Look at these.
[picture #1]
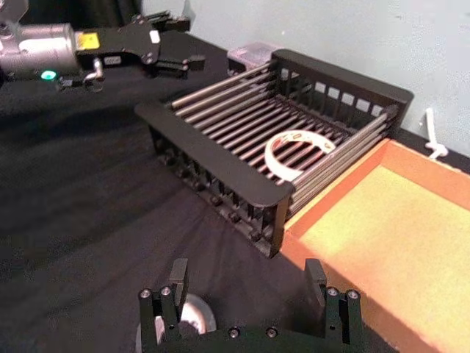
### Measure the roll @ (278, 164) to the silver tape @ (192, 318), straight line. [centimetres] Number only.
19.2

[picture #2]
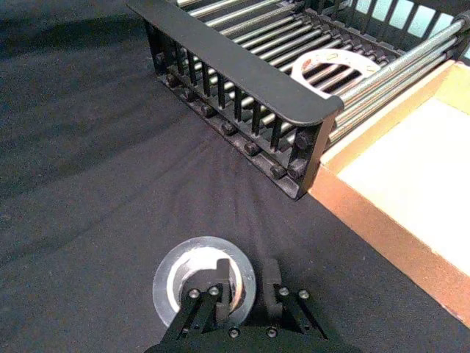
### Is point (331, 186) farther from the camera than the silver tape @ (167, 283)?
Yep

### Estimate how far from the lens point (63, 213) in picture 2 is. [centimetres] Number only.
22.2

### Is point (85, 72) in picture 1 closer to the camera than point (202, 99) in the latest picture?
Nope

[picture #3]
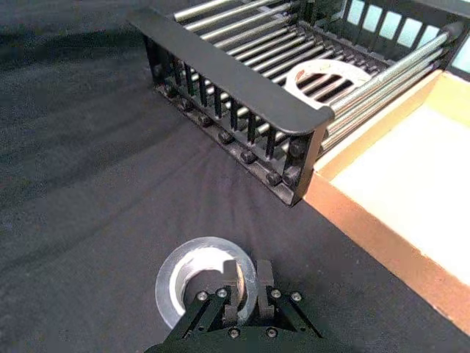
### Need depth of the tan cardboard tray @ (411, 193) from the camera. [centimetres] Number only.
24.0

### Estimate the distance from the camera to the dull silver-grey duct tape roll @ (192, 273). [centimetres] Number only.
19.0

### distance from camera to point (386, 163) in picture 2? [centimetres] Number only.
25.0

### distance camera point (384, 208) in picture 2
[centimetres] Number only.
22.3

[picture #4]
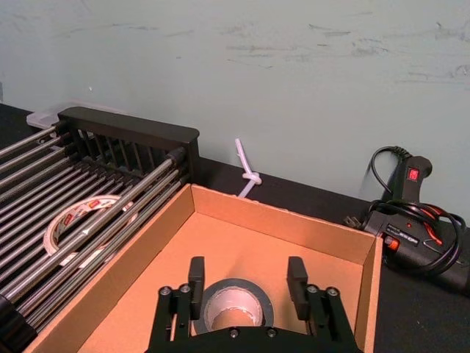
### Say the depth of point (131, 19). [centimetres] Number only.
38.3

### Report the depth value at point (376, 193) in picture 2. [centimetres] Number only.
23.1

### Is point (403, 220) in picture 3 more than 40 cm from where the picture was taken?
Nope

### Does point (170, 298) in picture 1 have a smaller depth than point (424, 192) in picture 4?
Yep

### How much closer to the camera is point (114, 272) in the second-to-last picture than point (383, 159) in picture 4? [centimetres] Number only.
11.9

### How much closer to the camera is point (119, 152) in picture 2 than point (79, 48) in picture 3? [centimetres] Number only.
14.1

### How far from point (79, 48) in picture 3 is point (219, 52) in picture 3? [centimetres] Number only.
29.0

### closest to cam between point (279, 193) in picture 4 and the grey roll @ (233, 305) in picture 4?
grey roll @ (233, 305) in picture 4

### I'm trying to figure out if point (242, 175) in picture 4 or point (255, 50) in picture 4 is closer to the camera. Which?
point (255, 50) in picture 4

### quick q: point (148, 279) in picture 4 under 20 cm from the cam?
Nope

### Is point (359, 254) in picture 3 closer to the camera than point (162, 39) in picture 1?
Yep

